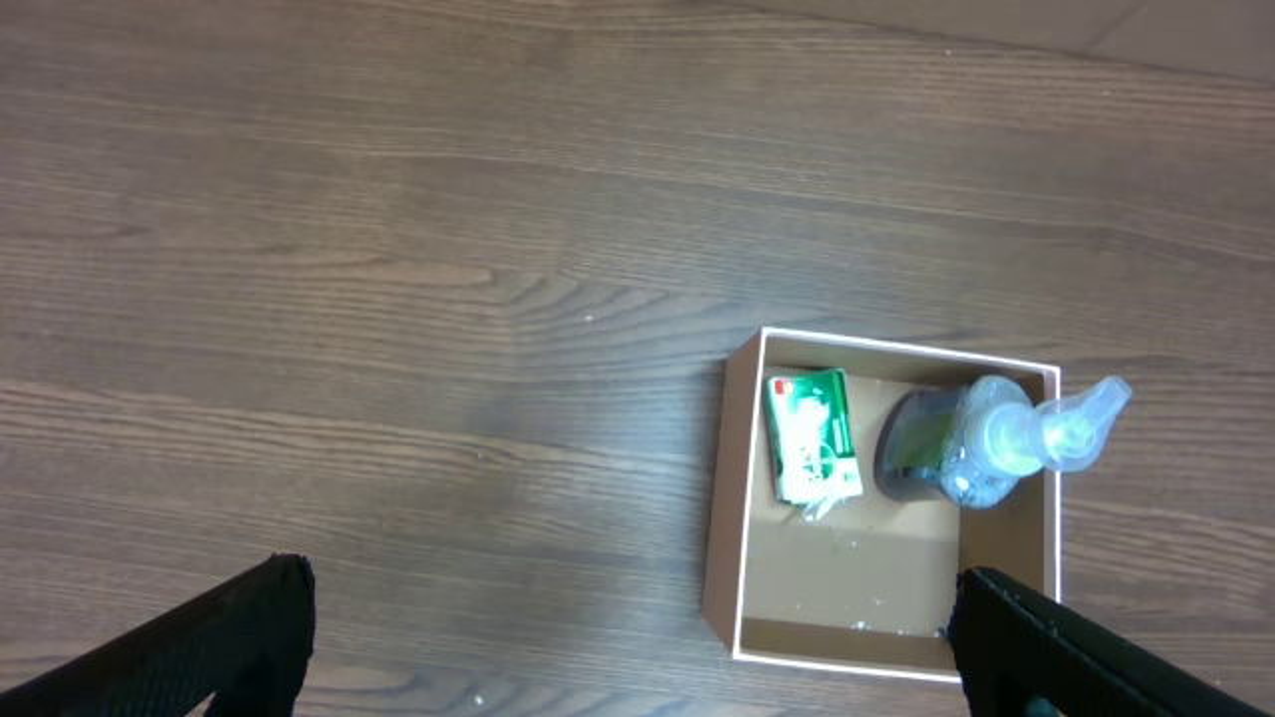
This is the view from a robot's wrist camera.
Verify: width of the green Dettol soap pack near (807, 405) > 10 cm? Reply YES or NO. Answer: NO
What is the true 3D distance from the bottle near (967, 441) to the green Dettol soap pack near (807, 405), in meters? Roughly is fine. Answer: approx. 0.11 m
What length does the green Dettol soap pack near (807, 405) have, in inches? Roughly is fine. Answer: approx. 4 in
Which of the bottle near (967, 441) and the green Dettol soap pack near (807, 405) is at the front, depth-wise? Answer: the bottle
